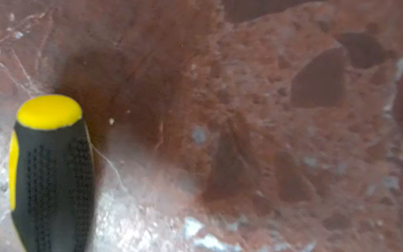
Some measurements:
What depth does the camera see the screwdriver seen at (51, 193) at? ~0.084 m
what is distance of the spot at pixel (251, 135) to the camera ~0.112 m
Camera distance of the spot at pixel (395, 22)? ~0.106 m
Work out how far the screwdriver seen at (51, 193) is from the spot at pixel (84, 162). ~0.011 m
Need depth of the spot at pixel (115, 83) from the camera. ~0.102 m
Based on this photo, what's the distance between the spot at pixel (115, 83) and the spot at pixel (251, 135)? ~0.043 m
